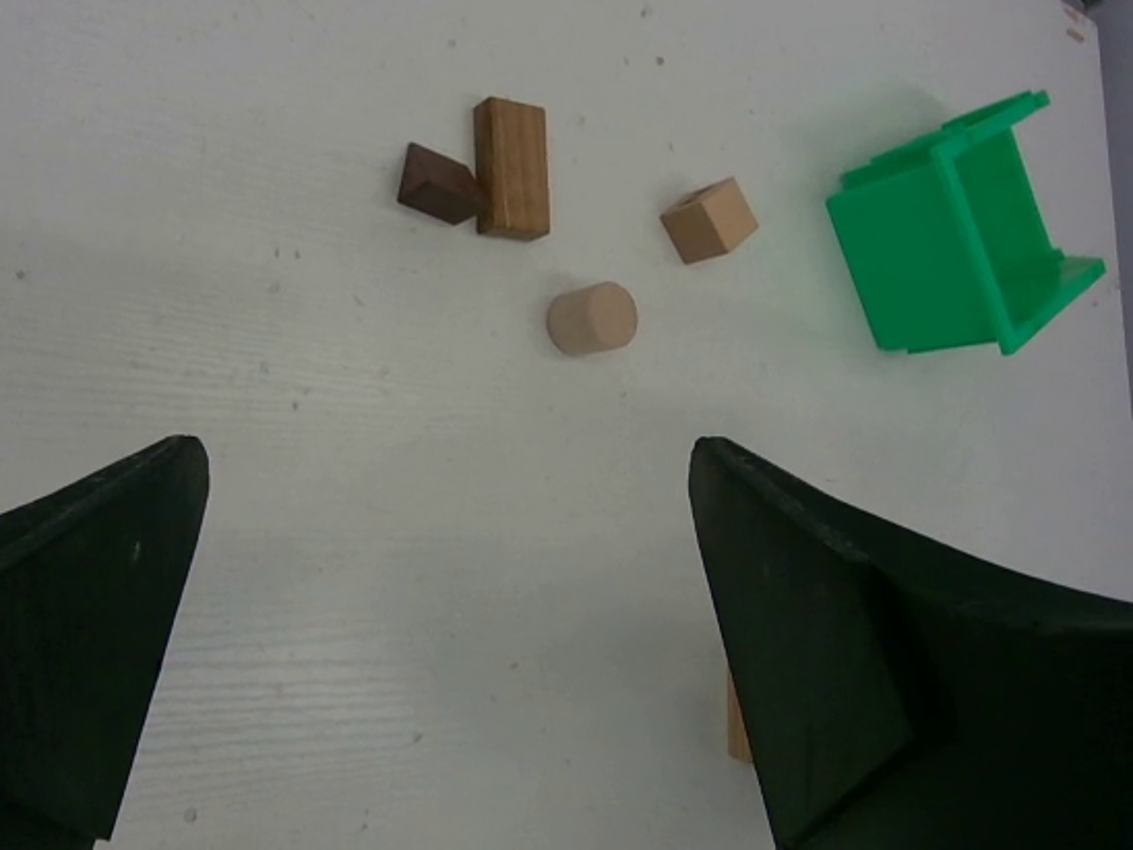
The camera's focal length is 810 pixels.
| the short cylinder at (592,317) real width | 0.039 m. |
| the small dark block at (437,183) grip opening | 0.034 m. |
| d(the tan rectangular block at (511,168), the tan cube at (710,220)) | 0.107 m. |
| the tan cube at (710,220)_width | 0.040 m. |
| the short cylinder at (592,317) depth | 0.346 m. |
